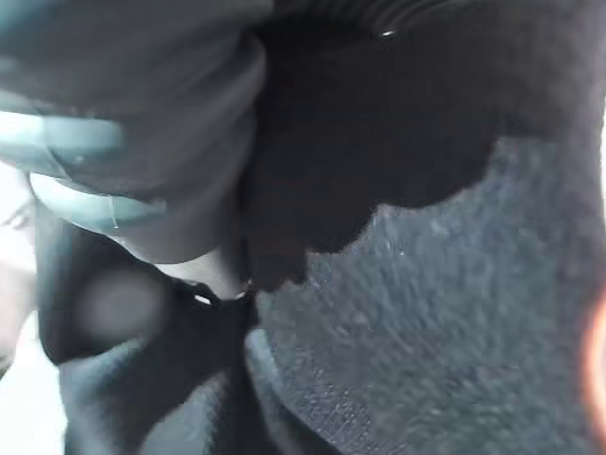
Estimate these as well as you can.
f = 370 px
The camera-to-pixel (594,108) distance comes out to 9.7 centimeters.
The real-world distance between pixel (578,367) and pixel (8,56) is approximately 15.0 centimeters.
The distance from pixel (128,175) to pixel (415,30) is 6.8 centimeters.
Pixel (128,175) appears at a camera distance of 7.6 centimeters.
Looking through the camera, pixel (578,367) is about 10.8 centimeters away.
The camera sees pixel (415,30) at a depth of 8.2 centimeters.
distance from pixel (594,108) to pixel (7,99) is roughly 12.8 centimeters
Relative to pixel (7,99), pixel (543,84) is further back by 3.3 centimeters.
